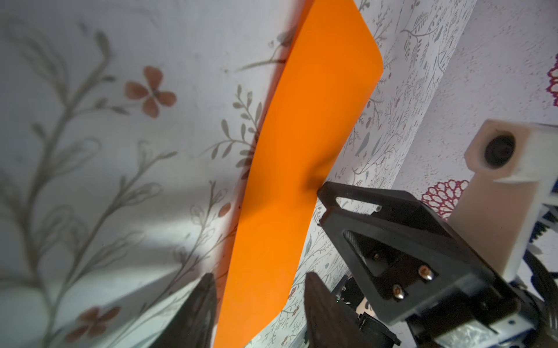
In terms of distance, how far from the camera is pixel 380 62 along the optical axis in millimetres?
156

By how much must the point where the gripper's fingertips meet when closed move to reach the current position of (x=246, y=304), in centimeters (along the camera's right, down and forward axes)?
(-1.1, 4.5, 5.6)

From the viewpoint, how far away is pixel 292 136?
0.359 ft

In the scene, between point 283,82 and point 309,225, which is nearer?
point 283,82

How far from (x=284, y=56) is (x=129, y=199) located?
0.260ft

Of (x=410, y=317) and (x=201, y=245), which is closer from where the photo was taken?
(x=201, y=245)

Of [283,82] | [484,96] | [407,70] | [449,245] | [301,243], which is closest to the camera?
[283,82]

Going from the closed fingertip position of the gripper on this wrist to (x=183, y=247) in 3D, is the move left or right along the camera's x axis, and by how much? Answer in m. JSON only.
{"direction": "left", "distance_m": 0.033}

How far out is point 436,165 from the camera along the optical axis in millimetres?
563

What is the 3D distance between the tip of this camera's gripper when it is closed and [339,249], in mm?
67

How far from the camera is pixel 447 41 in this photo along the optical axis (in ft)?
1.189

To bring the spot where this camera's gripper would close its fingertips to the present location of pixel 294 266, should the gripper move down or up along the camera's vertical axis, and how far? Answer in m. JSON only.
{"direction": "down", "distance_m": 0.036}

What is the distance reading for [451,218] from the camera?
0.506ft

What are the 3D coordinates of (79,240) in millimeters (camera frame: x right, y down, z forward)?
(-52, 18, 55)

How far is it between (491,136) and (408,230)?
7.5 cm

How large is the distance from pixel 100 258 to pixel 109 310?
0.023 m

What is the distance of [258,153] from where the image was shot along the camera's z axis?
0.096m

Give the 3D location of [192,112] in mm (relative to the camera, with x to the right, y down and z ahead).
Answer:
(-23, -19, 65)

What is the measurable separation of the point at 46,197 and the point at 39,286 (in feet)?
0.083

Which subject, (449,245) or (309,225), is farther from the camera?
(309,225)

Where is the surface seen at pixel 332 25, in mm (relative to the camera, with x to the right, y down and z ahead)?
(36, -70, 98)

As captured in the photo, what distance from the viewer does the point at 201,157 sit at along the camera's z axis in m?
0.074

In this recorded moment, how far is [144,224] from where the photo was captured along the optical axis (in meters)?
0.068

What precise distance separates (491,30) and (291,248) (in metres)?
0.707

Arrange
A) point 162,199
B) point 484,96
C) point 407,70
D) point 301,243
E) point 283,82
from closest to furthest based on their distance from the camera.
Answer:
point 162,199 → point 283,82 → point 301,243 → point 407,70 → point 484,96

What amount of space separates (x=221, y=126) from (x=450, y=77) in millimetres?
717

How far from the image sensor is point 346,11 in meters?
0.103
